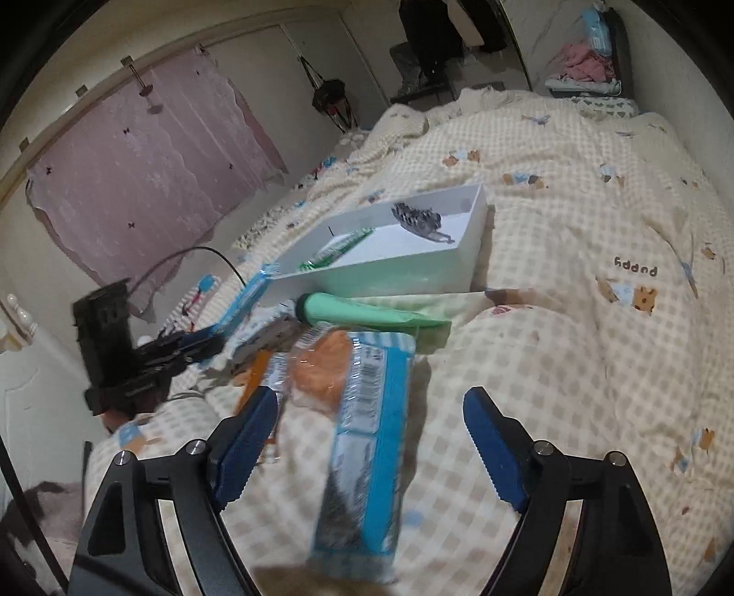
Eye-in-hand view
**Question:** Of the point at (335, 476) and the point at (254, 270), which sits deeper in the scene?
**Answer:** the point at (254, 270)

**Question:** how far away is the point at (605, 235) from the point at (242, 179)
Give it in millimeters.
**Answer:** 1814 millimeters

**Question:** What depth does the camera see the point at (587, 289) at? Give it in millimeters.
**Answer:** 194 millimeters

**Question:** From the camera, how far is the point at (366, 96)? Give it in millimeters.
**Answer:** 2111 millimeters

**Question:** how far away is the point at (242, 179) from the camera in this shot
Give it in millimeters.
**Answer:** 1492 millimeters

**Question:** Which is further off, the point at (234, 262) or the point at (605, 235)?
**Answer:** the point at (234, 262)

